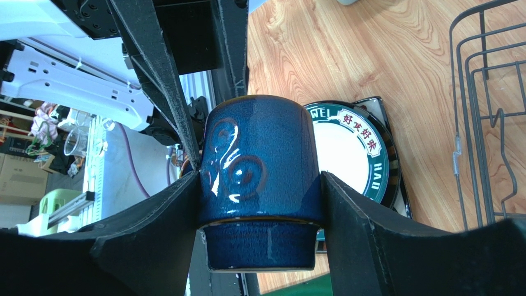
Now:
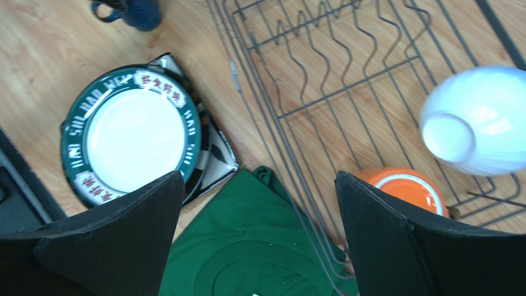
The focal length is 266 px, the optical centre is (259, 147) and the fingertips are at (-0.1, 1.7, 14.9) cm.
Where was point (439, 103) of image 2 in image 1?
out of view
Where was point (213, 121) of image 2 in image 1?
[403, 183]
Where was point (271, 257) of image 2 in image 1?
out of view
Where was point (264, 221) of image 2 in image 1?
out of view
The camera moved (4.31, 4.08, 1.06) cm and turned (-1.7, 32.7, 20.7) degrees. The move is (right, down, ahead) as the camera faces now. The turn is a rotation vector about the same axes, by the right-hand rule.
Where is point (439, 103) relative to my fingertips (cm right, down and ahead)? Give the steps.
Match in image 1: out of view, so can't triangulate
Estimated depth ≈ 27.4 cm
Right of the camera ≈ 18.8 cm
Down from the camera ≈ -4.6 cm
From the fingertips = (right, down, depth) − fingertips = (18.8, -4.6, 27.4) − (-0.1, 1.7, 14.9) = (18.9, -6.3, 12.5) cm
Would the fingertips close on that exact spot? no
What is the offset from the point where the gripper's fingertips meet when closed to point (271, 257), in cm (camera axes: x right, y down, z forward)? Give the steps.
Match in image 1: out of view, so can't triangulate
Estimated depth ≈ 33.9 cm
Right of the camera = (x − centre x) × depth ÷ focal length = (271 − 259) × 33.9 ÷ 266 = 1.5 cm
Down from the camera = (y − centre y) × depth ÷ focal length = (257 − 147) × 33.9 ÷ 266 = 14.0 cm
From the fingertips = (right, down, depth) − fingertips = (1.5, 14.0, 33.9) − (-0.1, 1.7, 14.9) = (1.6, 12.3, 19.0) cm
Would the fingertips close on that exact spot? no
